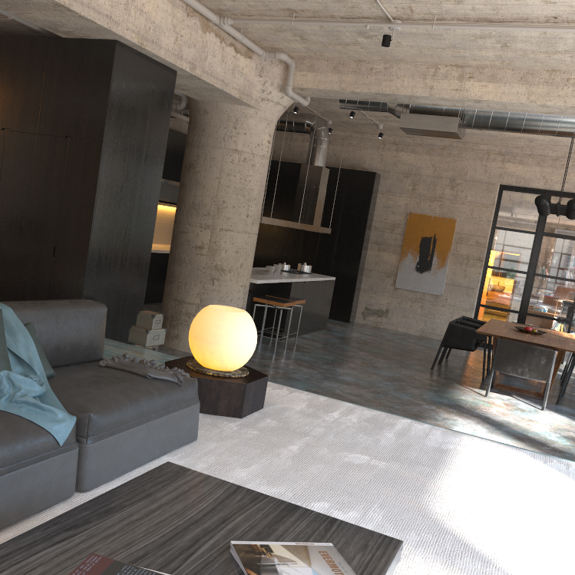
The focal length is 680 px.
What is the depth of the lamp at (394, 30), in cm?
606.5
